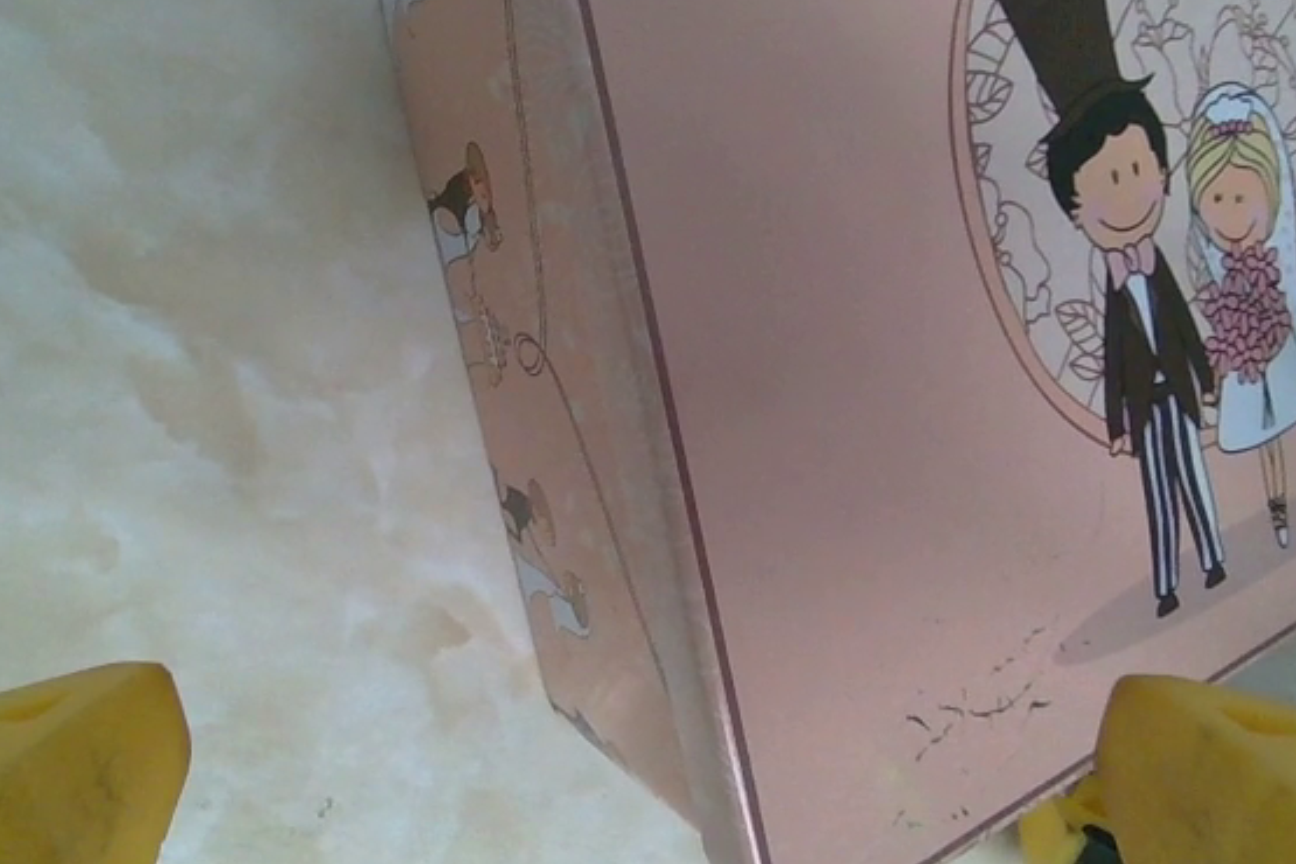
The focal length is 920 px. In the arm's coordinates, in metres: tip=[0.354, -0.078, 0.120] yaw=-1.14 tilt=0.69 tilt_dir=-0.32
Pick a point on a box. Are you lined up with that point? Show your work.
Box: pixel (911, 208)
Going straight down, the gripper lands at: (383, 562)
Gap right in the picture ≈ 0.056 m
Gap up in the picture ≈ 0.061 m
Picture right, in the arm's axes = (cos(yaw), sin(yaw)) = (cos(-1.14), sin(-1.14)) = (0.418, -0.909)
Picture up, in the arm's axes = (-sin(yaw), cos(yaw)) = (0.909, 0.418)
Move = gap right · picture right + gap up · picture up = 0.056 · (0.418, -0.909) + 0.061 · (0.909, 0.418) = (0.079, -0.025) m
New position = tip + move = (0.354, -0.078) + (0.079, -0.025) = (0.433, -0.103) m
Distance to move = √(0.079² + (-0.025)²) = 0.083 m
Lined up (within 0.02 m)? 0.083 ≥ 0.02, so no
